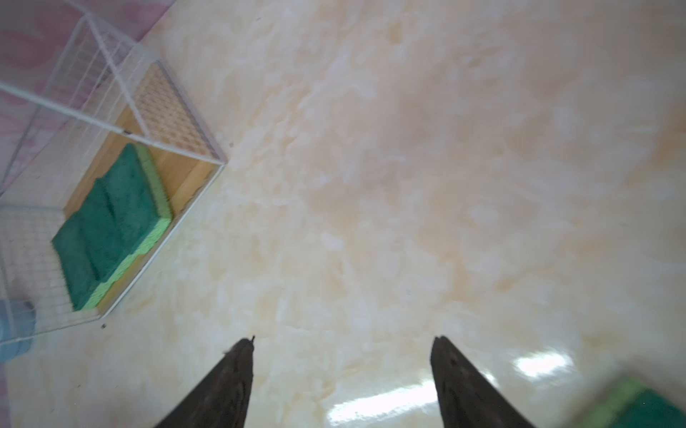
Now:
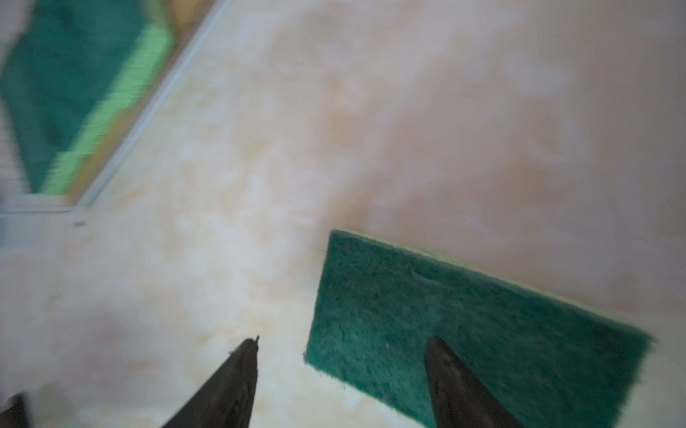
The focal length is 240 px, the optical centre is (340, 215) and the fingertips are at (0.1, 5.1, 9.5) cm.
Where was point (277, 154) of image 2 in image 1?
[231, 276]
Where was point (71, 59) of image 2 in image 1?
[112, 232]
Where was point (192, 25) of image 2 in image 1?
[182, 210]
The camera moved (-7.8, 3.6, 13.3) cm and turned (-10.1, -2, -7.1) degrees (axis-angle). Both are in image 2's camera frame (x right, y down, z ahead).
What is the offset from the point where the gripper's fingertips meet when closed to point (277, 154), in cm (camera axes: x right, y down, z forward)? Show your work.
Match in image 1: (231, 276)
Lens distortion: small, but non-square pixels can throw off triangulation
Depth by eye ≈ 15.0 cm
Right of the camera ≈ -4.0 cm
Down from the camera ≈ -3.5 cm
Offset = (right, down, depth) − fingertips = (-4.0, -3.5, 15.0) − (0.1, 5.1, 9.5) = (-4.1, -8.6, 5.5) cm
Would closing now pinch that exact spot? no
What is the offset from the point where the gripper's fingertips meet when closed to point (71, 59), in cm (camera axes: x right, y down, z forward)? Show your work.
Match in image 1: (112, 232)
Lens distortion: small, but non-square pixels can throw off triangulation
Depth by eye ≈ 17.4 cm
Right of the camera ≈ -19.5 cm
Down from the camera ≈ -10.6 cm
Offset = (right, down, depth) − fingertips = (-19.5, -10.6, 17.4) − (0.1, 5.1, 9.5) = (-19.6, -15.7, 7.9) cm
Would closing now pinch that exact spot? no
